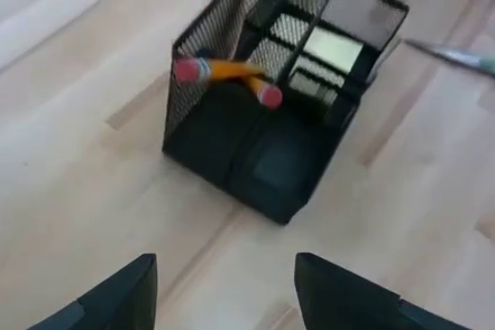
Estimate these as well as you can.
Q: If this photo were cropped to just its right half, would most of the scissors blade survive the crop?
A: yes
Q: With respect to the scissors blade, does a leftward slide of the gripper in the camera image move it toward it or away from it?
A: away from it
